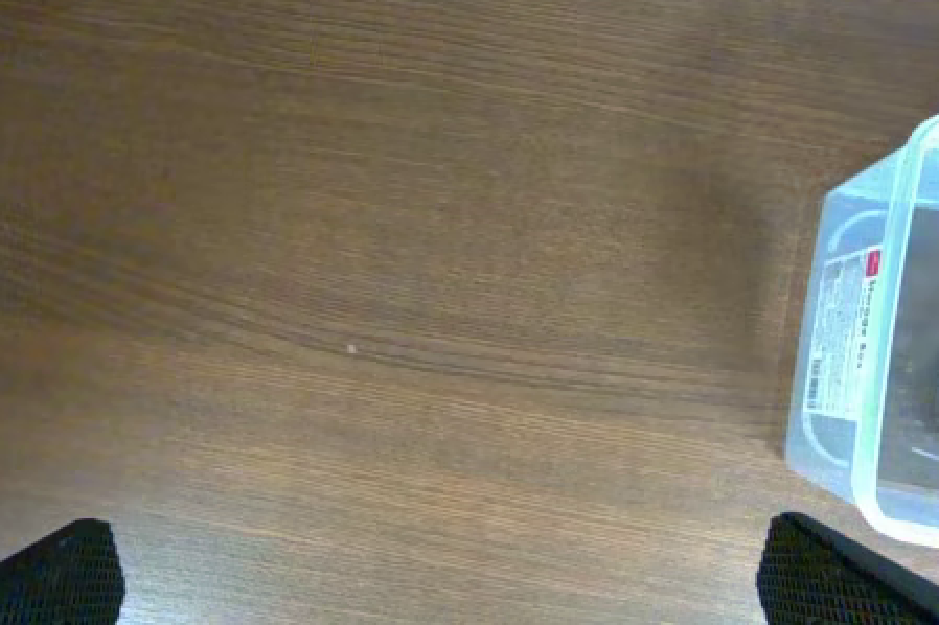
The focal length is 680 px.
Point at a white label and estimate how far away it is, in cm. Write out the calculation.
Location: (850, 276)
Endpoints: (828, 414), (851, 253)
Apparent size = √((851 − 828)² + (414 − 253)²) = 163 px
Real size ≈ 7.8 cm
Depth = focal length × real size ÷ apparent size = 680 × 7.8 ÷ 163 = 32.5 cm
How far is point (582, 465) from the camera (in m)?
0.39
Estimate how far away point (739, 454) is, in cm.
38.2
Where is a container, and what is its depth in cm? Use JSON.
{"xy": [933, 268], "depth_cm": 38.0}
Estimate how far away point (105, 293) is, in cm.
40.8
